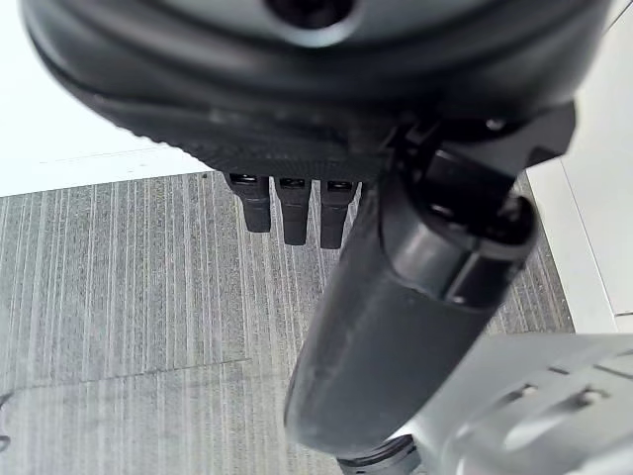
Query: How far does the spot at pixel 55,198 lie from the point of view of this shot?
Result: 0.699 m
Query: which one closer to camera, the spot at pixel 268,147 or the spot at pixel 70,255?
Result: The spot at pixel 268,147
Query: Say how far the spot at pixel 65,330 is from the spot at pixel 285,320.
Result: 0.463 m
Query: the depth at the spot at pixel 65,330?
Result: 0.631 m
